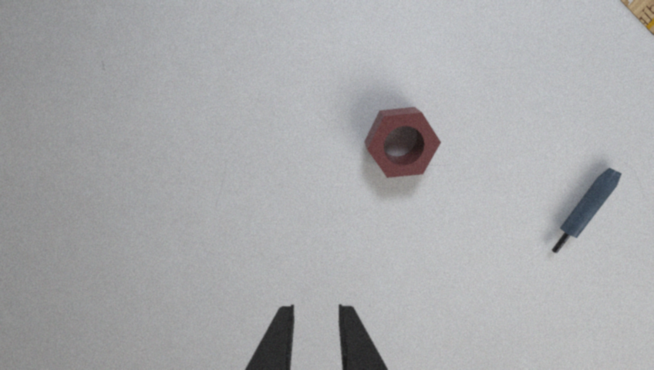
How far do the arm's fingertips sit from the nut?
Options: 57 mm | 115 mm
115 mm

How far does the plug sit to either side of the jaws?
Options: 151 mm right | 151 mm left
151 mm right

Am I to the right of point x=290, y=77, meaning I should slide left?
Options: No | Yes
Yes

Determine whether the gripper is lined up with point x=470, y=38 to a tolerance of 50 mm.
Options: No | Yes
No

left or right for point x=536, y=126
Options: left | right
right

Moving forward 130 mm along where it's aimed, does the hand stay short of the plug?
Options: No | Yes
No

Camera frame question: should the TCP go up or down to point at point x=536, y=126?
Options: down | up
up

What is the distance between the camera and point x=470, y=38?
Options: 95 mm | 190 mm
190 mm

